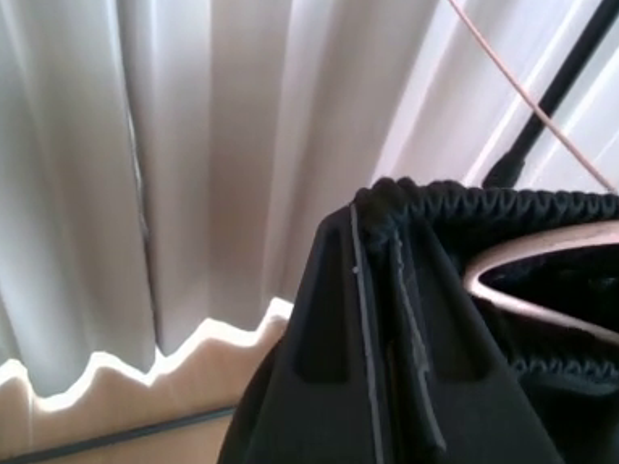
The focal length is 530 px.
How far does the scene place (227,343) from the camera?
1230 millimetres

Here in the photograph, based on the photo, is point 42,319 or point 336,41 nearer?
point 336,41

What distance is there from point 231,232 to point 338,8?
16.38 inches

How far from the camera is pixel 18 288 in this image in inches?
33.63

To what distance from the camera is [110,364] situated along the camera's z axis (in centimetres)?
114.3

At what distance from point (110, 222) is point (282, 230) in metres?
0.279

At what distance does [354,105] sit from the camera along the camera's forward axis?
2.447ft

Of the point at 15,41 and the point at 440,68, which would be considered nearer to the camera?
the point at 15,41

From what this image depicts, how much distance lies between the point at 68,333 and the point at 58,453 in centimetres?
27.5

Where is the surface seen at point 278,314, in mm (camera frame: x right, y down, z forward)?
(-68, 185, 1172)

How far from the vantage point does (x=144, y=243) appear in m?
0.872

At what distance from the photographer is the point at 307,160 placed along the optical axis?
0.807 m

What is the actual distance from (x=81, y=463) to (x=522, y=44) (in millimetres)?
1123

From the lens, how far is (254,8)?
0.600 metres

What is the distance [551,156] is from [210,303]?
0.723 metres

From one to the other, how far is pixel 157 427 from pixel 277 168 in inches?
26.36

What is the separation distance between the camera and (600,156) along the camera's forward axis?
1.036 m

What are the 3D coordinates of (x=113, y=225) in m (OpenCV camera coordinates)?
(-0.297, -0.009, 0.813)

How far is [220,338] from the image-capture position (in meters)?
1.204

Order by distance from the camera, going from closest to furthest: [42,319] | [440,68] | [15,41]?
[15,41] → [440,68] → [42,319]

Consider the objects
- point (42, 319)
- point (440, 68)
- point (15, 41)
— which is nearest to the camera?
point (15, 41)

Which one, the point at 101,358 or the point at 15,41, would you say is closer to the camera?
the point at 15,41

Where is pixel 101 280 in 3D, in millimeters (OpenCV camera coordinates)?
(-358, 84, 918)
